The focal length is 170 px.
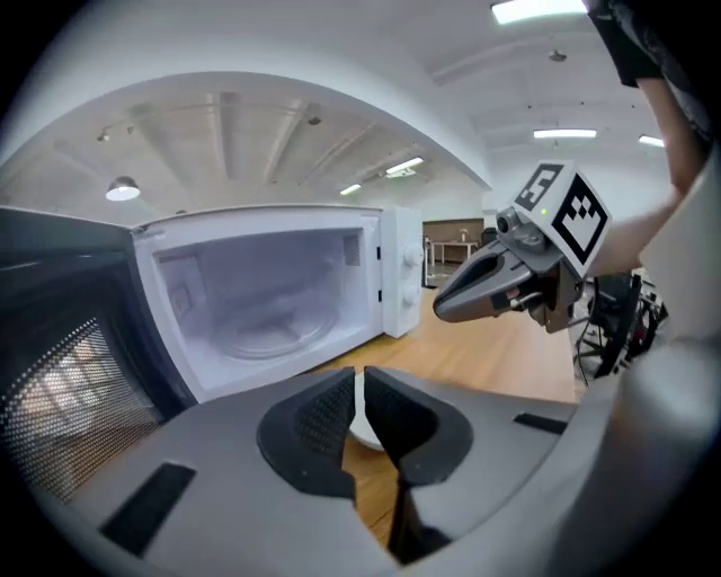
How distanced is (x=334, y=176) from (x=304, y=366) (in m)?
5.461

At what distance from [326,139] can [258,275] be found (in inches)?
159.58

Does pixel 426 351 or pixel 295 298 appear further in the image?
pixel 295 298

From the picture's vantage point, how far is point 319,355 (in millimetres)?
261

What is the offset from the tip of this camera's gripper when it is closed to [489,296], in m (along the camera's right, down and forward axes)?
(0.100, -0.045, 0.012)

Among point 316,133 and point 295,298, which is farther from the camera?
point 316,133

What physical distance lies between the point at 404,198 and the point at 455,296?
579.2 cm

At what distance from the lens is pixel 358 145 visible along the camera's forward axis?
324.2 cm

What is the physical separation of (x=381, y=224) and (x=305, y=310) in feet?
0.835

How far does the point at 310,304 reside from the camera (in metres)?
0.417

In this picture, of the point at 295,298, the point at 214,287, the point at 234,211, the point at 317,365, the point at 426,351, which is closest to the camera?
the point at 234,211

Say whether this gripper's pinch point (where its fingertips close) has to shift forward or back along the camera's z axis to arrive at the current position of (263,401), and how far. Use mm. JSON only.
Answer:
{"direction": "back", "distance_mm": 52}

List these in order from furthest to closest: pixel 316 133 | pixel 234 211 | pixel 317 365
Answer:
1. pixel 316 133
2. pixel 317 365
3. pixel 234 211

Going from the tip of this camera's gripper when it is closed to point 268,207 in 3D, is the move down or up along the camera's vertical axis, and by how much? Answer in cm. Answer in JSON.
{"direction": "up", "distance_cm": 14.6}

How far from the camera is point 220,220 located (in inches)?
5.68

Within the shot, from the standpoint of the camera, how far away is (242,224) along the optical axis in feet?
0.528

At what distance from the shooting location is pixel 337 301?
1.249 feet

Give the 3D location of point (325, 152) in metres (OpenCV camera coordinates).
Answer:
(-0.842, -3.234, 3.420)

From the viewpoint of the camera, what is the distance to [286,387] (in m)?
0.074

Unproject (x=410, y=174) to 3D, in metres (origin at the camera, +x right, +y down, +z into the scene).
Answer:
(1.414, -3.170, 4.151)

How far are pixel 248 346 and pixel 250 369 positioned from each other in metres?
0.057

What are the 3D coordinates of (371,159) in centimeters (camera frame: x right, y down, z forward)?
(28.8, -332.6, 381.3)

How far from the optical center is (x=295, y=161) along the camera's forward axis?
3588mm

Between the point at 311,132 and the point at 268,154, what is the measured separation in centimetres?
135.9

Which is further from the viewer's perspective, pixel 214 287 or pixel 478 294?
pixel 214 287

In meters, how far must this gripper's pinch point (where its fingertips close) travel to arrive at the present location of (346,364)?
0.196

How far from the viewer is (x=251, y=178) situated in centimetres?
387.2
